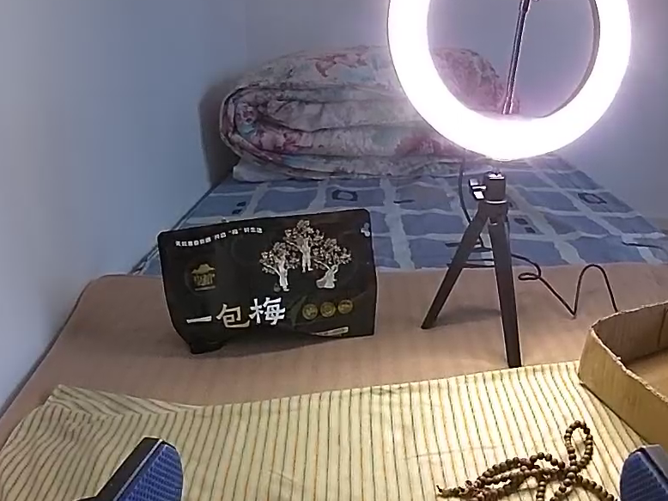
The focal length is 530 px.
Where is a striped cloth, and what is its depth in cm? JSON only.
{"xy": [241, 442], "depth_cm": 44.5}
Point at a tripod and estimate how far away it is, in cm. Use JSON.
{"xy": [504, 277], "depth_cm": 56.1}
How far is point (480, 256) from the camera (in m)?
0.869
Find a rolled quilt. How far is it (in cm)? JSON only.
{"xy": [327, 115], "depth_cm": 124.0}
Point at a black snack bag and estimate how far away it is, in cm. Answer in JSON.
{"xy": [271, 283], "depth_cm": 56.3}
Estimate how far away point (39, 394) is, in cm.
47.7
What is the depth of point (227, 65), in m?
1.402
